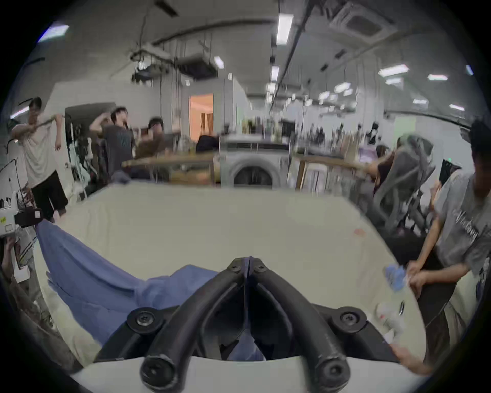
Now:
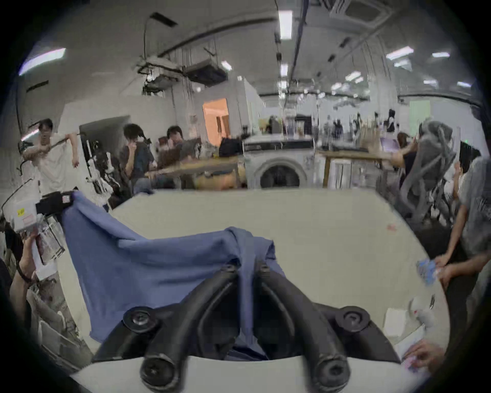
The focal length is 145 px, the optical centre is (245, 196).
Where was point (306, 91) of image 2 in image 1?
[294, 97]
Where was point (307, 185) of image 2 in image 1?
[280, 187]
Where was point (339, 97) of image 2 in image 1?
[326, 106]
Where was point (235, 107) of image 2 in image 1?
[221, 104]
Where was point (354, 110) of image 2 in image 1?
[338, 121]
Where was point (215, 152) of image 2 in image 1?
[193, 147]
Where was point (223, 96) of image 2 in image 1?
[210, 93]
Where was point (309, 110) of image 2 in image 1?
[294, 115]
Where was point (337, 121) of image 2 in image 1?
[320, 129]
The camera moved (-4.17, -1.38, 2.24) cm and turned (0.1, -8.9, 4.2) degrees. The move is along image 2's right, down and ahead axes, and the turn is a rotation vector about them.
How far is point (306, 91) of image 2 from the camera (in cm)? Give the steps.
In image 1: (294, 97)
Lens distortion: too large to triangulate
Depth ≈ 582.5 cm
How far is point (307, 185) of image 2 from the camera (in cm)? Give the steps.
In image 1: (280, 187)
Lens distortion: small
Without the rotation = (280, 187) rotated by (-0.1, 8.9, -4.2) degrees = (304, 183)
Disparity in x = 304 - 307 = -3 px, too small to triangulate
Depth ≈ 119.3 cm
